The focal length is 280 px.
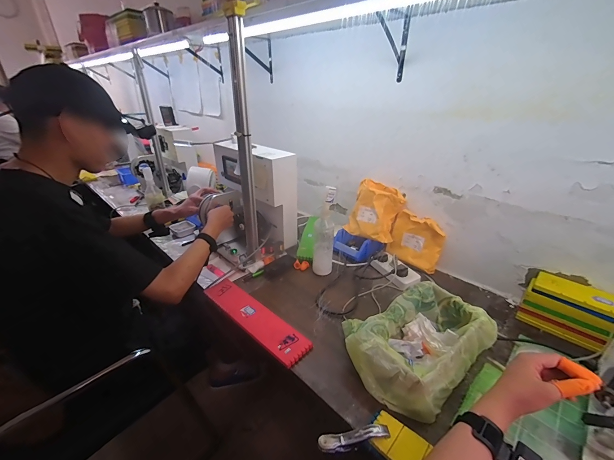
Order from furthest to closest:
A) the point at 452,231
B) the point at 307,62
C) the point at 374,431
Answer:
the point at 307,62
the point at 452,231
the point at 374,431

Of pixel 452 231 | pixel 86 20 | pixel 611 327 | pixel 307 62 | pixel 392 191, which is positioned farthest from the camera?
pixel 86 20

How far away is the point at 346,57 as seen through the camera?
3.065ft

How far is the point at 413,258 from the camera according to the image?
91.3 centimetres

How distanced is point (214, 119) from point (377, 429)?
160.6 centimetres

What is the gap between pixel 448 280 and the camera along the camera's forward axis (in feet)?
2.85

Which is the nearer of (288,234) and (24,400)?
(24,400)

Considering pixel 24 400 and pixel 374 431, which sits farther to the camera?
pixel 24 400

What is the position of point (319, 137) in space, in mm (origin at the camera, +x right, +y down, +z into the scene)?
(49, -368, 1108)

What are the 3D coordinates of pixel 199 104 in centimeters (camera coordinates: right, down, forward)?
(-64.1, -75.3, 166.4)

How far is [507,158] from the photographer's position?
0.69m

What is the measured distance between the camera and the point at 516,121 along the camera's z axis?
2.160ft

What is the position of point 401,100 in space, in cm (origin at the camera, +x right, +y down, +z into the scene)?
(27.9, -38.5, 82.6)

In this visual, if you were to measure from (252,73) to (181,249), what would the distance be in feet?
2.60

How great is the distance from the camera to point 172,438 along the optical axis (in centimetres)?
105.5

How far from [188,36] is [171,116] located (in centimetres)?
48.6

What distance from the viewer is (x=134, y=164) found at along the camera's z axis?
1.46 meters

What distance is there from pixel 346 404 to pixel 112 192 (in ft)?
5.67

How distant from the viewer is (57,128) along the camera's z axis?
59.4cm

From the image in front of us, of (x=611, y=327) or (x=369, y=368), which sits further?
(x=611, y=327)

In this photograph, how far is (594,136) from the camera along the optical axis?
577 millimetres

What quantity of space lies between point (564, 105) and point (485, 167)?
18.9 cm

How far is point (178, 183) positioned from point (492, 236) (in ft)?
4.70
